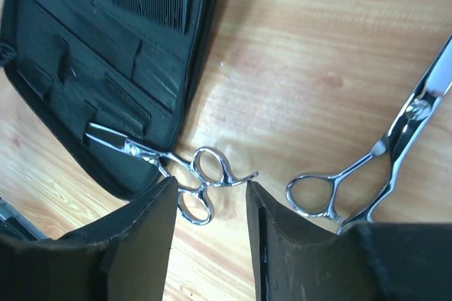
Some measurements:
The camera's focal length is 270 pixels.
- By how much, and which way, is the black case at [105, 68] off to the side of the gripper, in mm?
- 82 mm left.
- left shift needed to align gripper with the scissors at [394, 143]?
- nope
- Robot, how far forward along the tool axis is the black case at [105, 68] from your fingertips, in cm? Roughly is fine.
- Looks like 10 cm.
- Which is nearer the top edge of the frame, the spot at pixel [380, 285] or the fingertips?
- The fingertips are closer to the top edge than the spot at pixel [380, 285].
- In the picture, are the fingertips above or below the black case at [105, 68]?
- In the picture, the fingertips are below the black case at [105, 68].
